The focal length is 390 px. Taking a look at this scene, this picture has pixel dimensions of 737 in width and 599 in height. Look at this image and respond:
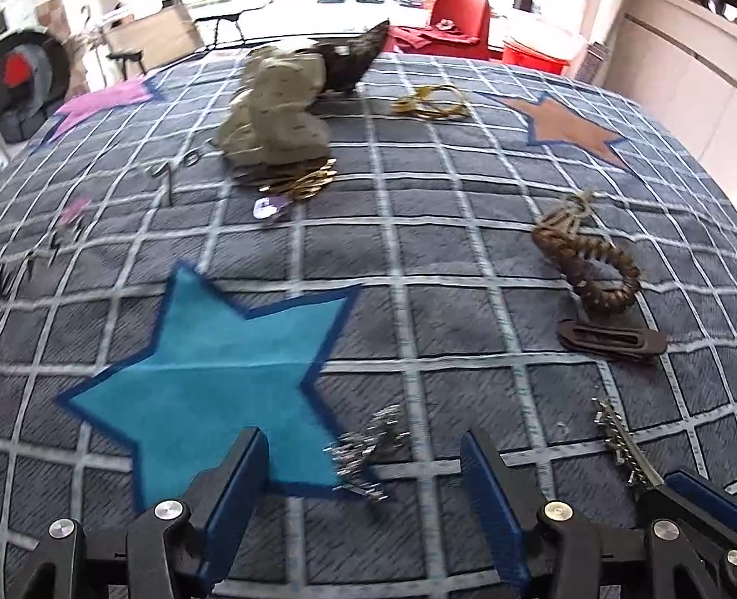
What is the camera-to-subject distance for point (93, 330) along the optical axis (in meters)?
0.143

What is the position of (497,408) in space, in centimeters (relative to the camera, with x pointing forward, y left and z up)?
(13.0, -4.7, -3.8)

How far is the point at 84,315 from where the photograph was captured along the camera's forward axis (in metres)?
0.147

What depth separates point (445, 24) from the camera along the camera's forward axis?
1.355 m

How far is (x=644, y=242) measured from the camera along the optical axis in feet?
0.640

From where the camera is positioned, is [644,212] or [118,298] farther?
[644,212]

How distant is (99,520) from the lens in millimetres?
95

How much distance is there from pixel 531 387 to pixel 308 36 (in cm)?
203.3

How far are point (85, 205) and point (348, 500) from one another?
236 millimetres

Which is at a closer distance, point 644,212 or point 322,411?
point 322,411

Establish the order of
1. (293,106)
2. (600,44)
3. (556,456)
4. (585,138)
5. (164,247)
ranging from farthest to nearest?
1. (600,44)
2. (585,138)
3. (293,106)
4. (164,247)
5. (556,456)

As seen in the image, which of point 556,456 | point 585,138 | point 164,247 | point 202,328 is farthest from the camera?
point 585,138

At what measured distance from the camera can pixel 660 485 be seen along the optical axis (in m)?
0.096

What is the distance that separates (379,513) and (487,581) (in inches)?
1.66

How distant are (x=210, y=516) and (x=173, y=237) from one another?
14.9 cm

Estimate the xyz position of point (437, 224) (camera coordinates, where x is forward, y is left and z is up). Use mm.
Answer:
(187, -34, 37)

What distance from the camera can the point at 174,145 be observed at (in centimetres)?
23.7

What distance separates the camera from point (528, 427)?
0.125m

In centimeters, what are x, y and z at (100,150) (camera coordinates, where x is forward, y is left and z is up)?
(24.4, 21.6, 12.7)

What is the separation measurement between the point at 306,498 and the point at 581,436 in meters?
0.102

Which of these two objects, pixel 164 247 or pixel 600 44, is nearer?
pixel 164 247

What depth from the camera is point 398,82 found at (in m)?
0.309

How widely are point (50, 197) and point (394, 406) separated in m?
0.281
